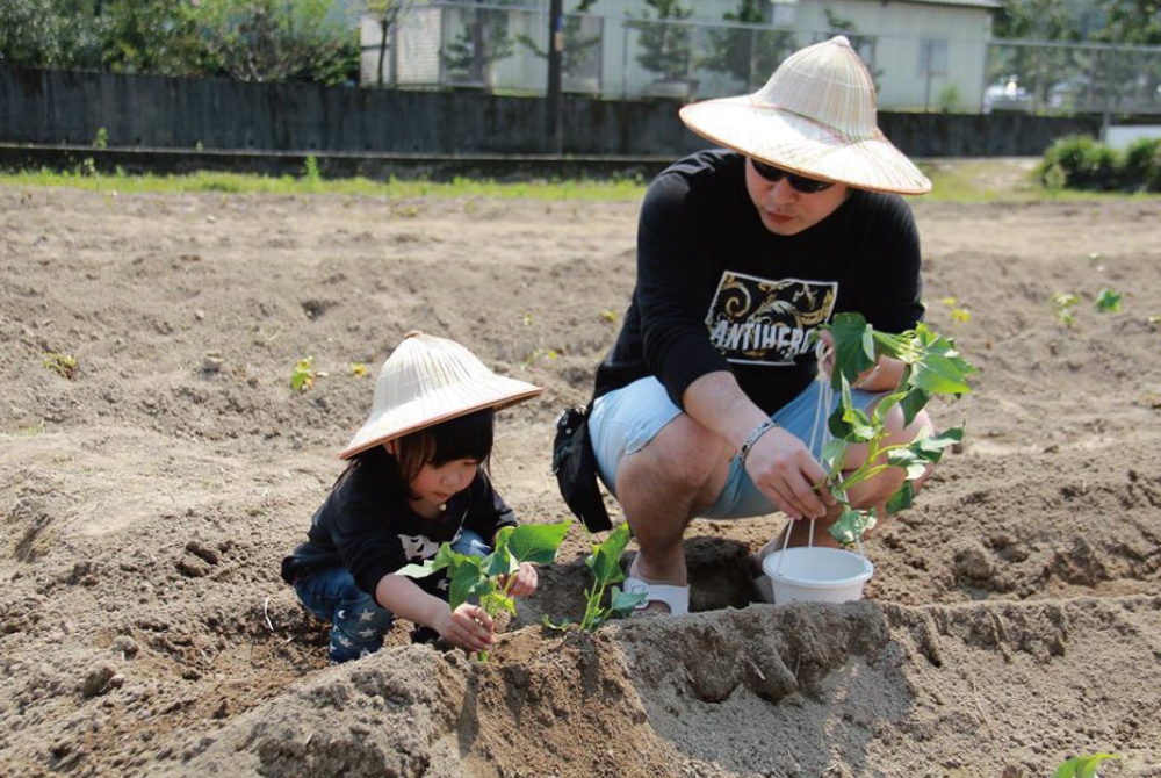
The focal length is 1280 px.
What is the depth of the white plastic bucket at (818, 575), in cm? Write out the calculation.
Opposite edges: (762, 571), (874, 569)
True size ≈ 26.8 cm
Size in the image = sqrt((874 - 762)^2 + (571 - 569)^2) = 112 px
Distance = focal length * true size / size in the image = 1280 * 26.8 / 112 = 306.3 cm
